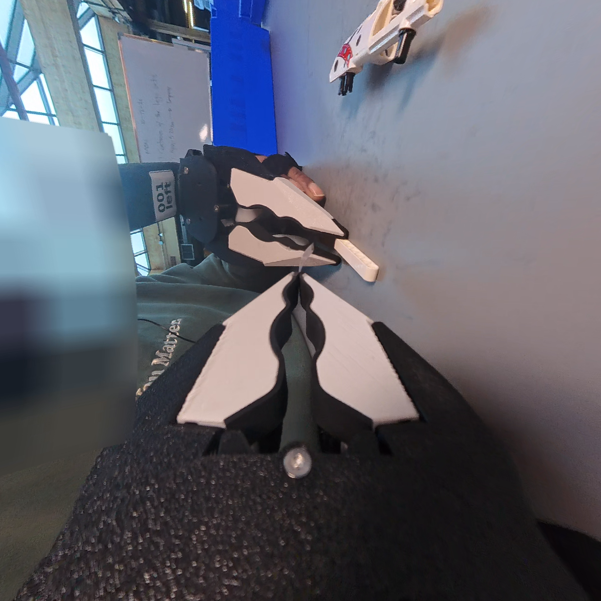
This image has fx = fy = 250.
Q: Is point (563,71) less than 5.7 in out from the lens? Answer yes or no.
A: Yes
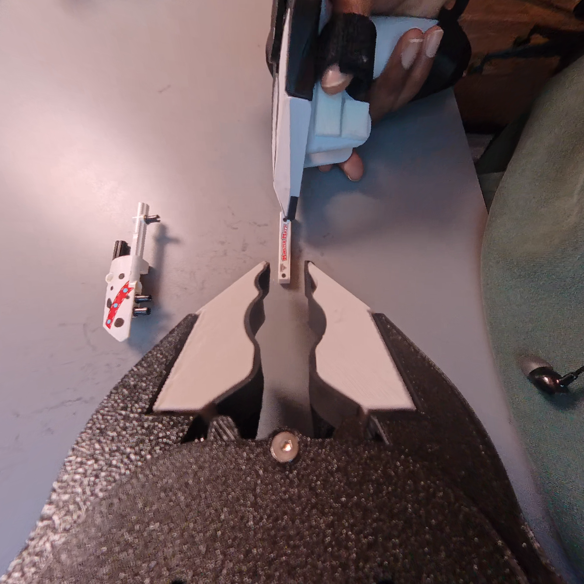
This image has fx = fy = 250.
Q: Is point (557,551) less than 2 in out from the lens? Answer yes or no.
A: No
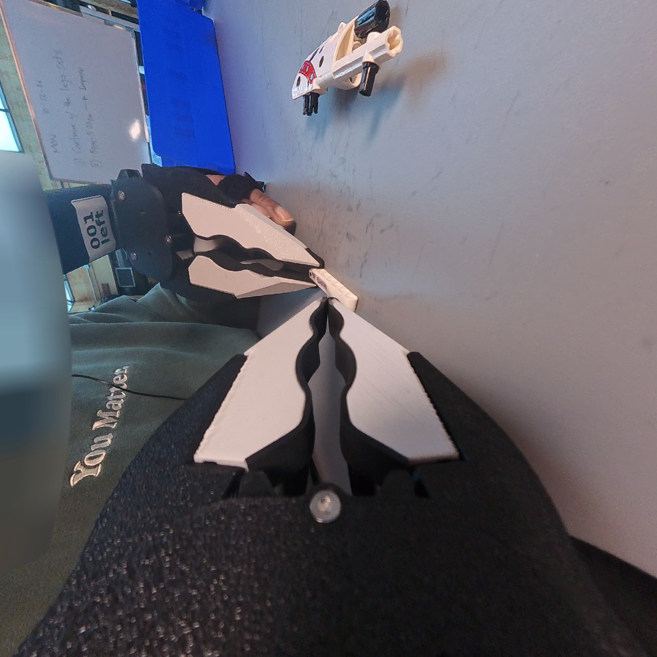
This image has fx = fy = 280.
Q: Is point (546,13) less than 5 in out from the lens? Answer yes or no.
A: Yes
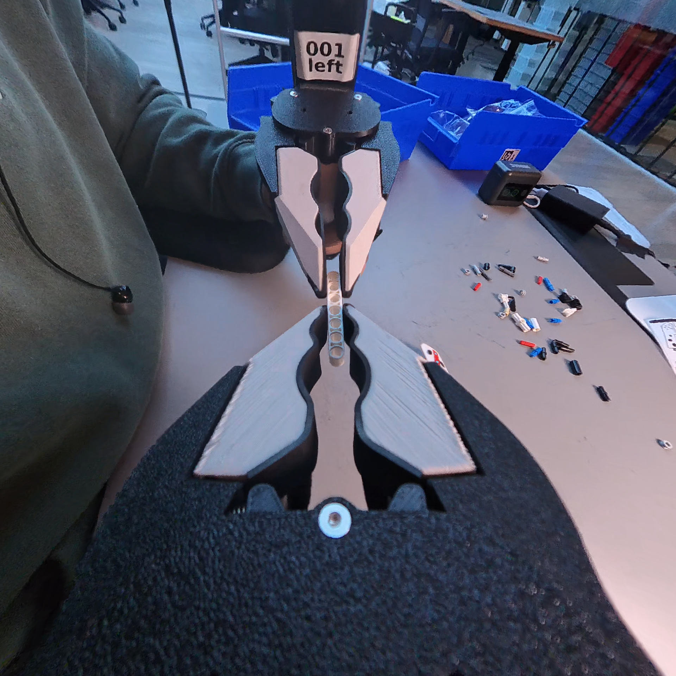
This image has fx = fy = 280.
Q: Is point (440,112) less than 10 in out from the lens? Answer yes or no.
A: No
